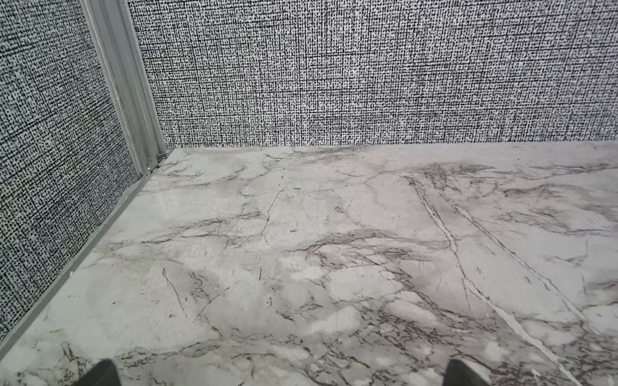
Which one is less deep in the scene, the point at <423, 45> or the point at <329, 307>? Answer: the point at <329, 307>
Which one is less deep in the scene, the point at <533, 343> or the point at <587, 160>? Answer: the point at <533, 343>
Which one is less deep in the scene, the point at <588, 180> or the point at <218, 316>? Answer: the point at <218, 316>
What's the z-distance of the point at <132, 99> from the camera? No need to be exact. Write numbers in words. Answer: forty-eight centimetres
